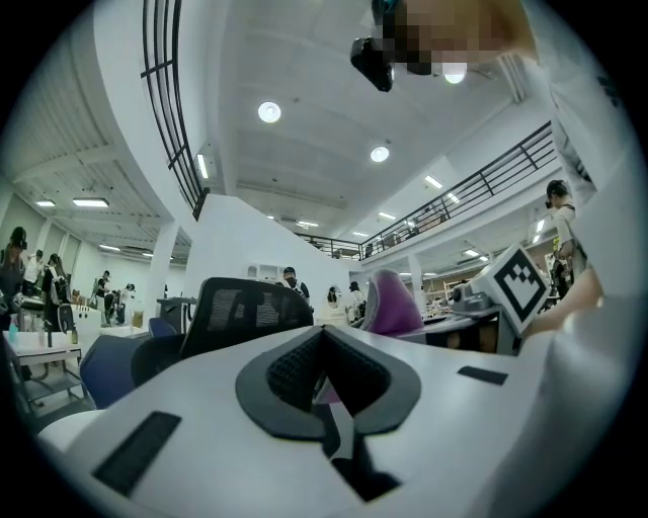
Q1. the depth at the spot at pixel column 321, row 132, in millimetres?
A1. Roughly 3624 mm from the viewpoint.

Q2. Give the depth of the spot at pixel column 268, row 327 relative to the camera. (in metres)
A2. It's about 0.341 m away.

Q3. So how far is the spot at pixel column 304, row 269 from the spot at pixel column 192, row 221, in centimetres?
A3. I'd say 246.1 cm.

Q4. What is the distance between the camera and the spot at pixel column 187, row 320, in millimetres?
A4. Roughly 1362 mm from the viewpoint.

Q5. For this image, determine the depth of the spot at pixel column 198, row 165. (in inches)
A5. Maybe 146.4 in.

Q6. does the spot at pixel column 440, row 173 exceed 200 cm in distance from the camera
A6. Yes.

